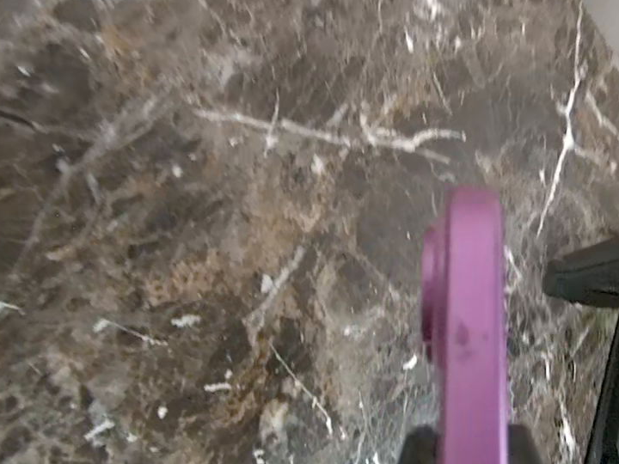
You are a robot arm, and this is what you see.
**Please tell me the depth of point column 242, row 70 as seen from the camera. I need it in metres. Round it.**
about 0.29 metres

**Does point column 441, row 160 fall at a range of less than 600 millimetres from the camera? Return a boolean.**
true

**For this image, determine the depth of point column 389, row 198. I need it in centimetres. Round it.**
about 32 centimetres

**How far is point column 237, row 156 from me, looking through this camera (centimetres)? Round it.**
about 28 centimetres

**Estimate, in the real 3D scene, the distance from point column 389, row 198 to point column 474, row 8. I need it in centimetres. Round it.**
about 18 centimetres

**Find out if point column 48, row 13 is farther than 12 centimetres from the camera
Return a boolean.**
true

